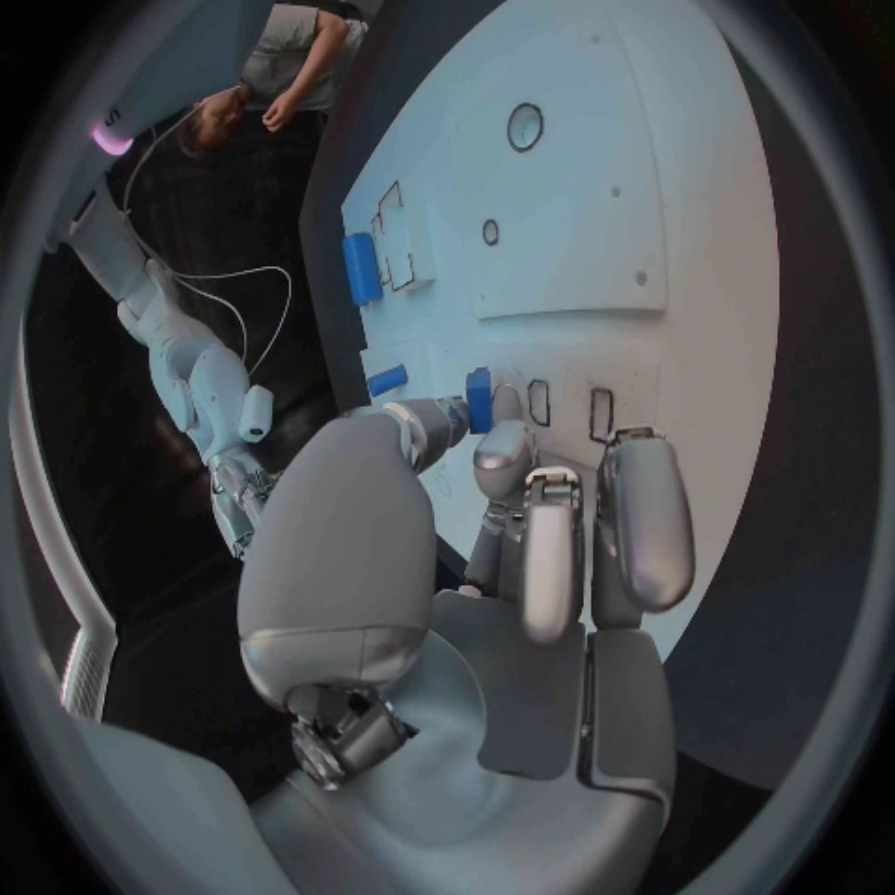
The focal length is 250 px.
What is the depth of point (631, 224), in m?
0.072
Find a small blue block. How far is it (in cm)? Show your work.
Position in the image: (358, 250)
Edge pixels: (356, 236), (368, 303)
Size in the image = √((368 - 356)² + (303 - 236)²) = 68 px
Real size ≈ 5.9 cm
Distance = focal length · real size / size in the image = 250 · 5.9 / 68 = 21.7 cm
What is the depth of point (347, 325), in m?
0.364
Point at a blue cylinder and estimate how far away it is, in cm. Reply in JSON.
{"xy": [396, 377], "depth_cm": 23.2}
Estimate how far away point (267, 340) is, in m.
0.813
